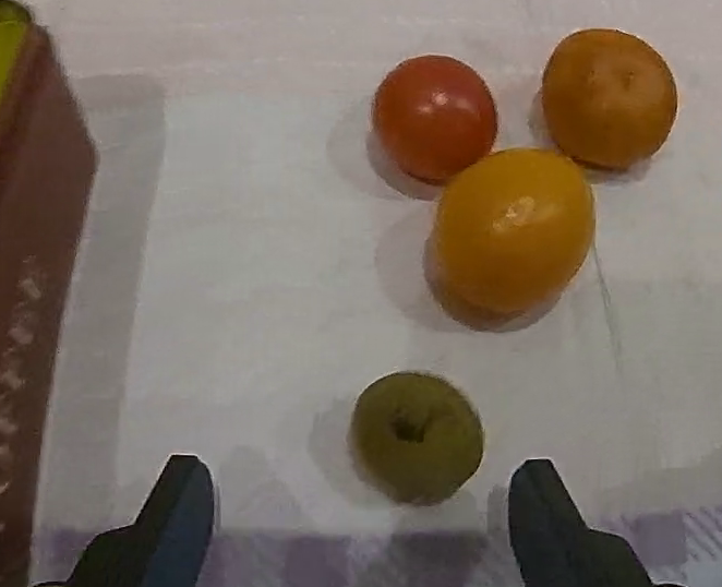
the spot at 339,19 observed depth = 0.194 metres
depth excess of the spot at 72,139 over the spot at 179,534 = 0.054 metres
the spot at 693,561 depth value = 0.130 metres
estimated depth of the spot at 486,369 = 0.148 metres
